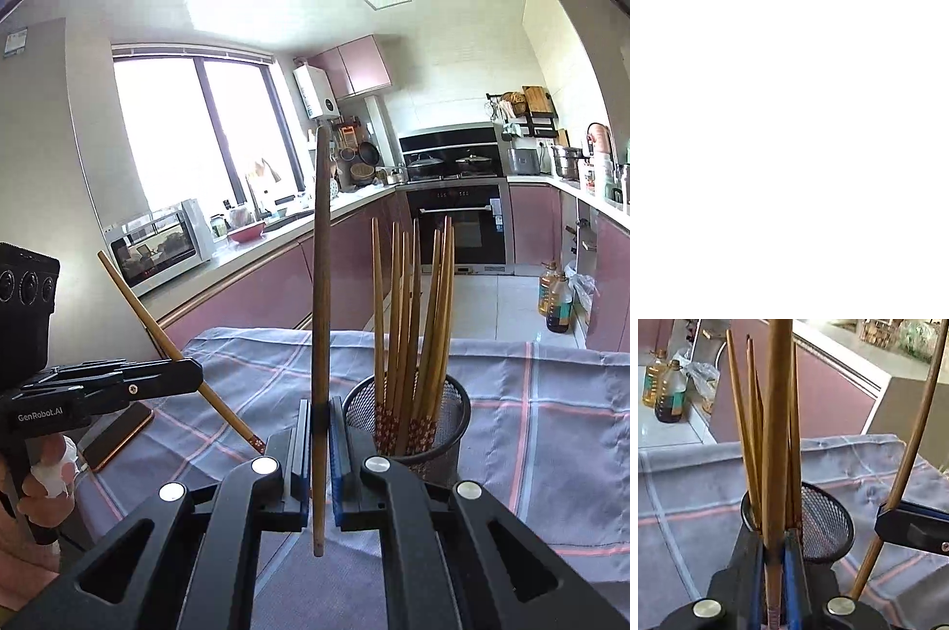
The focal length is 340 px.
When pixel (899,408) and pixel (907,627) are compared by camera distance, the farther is pixel (899,408).
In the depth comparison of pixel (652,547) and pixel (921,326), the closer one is pixel (652,547).
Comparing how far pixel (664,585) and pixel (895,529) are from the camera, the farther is pixel (664,585).
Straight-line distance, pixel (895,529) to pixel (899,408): 746 millimetres.
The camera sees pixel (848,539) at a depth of 256 millimetres.
